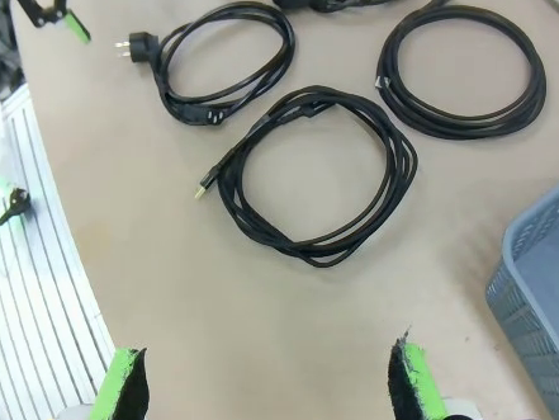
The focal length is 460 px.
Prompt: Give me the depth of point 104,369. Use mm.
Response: 561 millimetres

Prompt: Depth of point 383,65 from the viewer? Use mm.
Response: 429 millimetres

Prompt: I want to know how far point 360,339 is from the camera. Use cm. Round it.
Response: 36 centimetres

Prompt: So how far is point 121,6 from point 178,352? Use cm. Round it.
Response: 48 centimetres

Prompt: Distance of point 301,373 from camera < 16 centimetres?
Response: no

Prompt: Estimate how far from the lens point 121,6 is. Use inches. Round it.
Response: 23 inches

